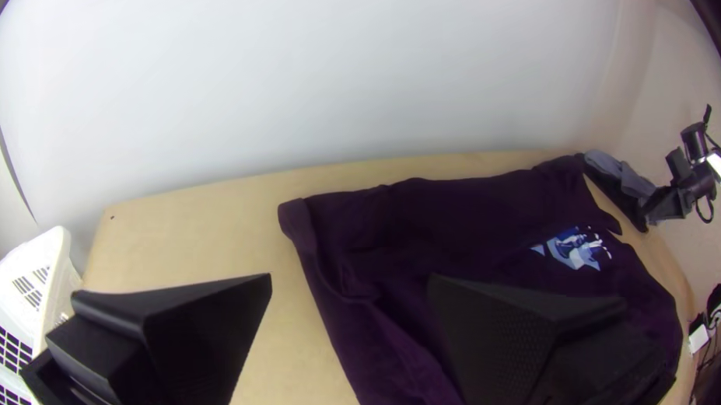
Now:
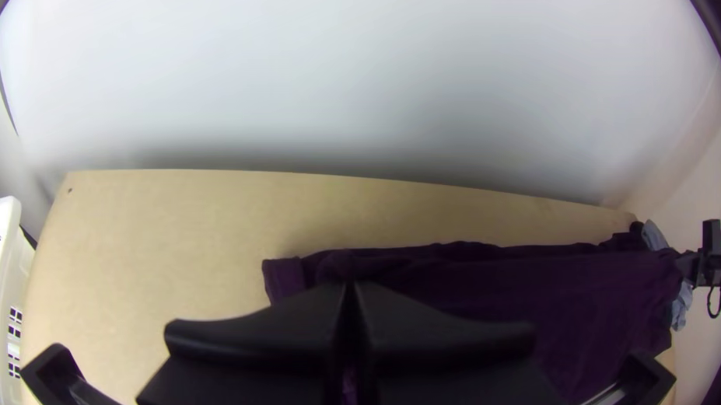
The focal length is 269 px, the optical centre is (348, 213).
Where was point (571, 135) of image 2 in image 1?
[488, 102]
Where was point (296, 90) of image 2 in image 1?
[270, 123]
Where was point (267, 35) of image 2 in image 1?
[244, 88]
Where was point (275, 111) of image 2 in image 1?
[258, 141]
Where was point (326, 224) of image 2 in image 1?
[311, 193]
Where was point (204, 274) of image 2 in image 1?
[239, 234]
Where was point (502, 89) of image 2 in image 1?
[414, 84]
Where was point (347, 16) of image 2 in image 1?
[293, 65]
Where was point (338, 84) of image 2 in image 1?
[297, 112]
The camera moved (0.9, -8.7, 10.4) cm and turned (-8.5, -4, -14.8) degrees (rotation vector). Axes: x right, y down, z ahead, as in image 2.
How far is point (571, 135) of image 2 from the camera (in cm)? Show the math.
In image 1: (488, 102)
Lens distortion: too large to triangulate
Estimated depth ≈ 34.9 cm
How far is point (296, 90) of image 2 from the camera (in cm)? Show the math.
In image 1: (270, 123)
Lens distortion: too large to triangulate
Estimated depth ≈ 27.5 cm
